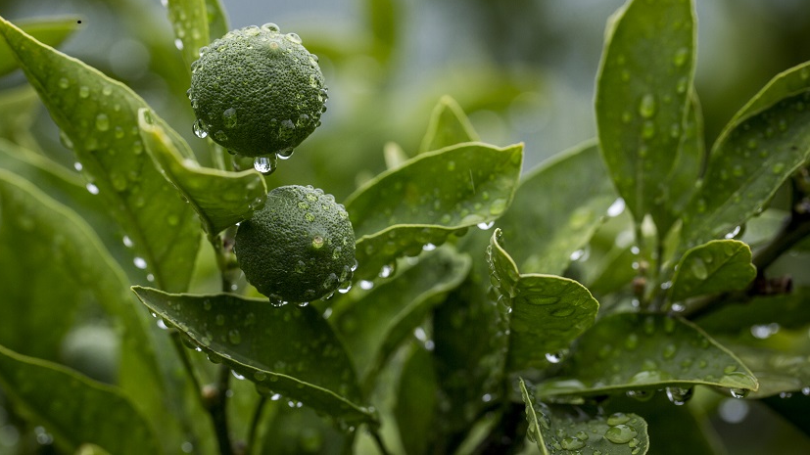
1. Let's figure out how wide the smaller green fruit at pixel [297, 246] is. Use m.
0.022 m
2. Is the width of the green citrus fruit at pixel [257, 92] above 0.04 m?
no
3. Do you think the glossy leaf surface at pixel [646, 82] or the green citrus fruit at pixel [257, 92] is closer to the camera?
the green citrus fruit
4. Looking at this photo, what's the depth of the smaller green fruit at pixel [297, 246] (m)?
0.272 m
